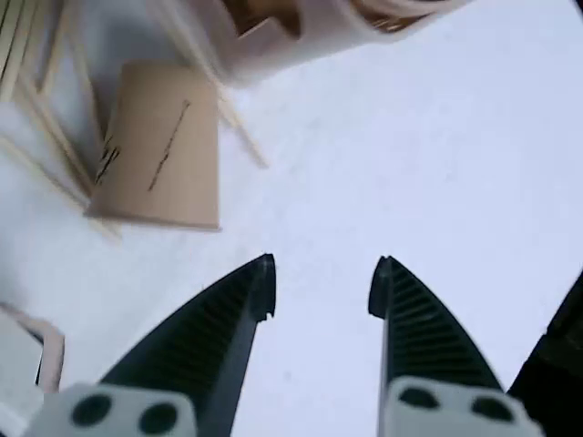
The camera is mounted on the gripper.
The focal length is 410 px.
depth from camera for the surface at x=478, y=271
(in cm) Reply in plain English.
The estimated depth of the surface at x=478, y=271 from the camera is 42.1 cm.
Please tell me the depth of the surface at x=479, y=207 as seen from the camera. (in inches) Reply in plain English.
From where the picture was taken, the surface at x=479, y=207 is about 16.1 in away.
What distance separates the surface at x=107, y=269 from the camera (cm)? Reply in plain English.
The camera is separated from the surface at x=107, y=269 by 26.1 cm.
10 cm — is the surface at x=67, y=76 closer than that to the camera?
No.
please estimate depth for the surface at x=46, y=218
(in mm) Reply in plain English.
The z-distance from the camera to the surface at x=46, y=218 is 241 mm.
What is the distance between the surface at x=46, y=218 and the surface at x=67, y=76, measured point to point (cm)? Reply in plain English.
The vector from the surface at x=46, y=218 to the surface at x=67, y=76 has a length of 8.3 cm.
